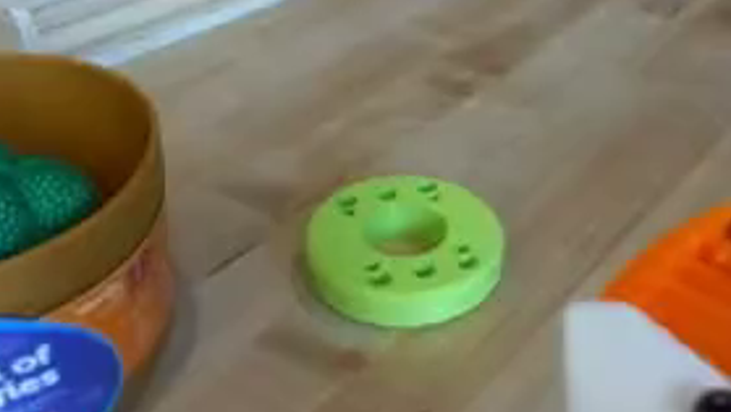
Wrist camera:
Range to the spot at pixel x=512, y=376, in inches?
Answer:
about 15.1 inches
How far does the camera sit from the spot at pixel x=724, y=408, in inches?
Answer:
about 4.4 inches
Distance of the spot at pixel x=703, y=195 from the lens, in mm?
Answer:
about 476 millimetres
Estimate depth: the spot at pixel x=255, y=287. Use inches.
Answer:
about 17.0 inches
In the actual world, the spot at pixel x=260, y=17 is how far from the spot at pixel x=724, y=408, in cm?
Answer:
about 56.5 centimetres
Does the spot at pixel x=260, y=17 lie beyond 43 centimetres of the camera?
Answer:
yes
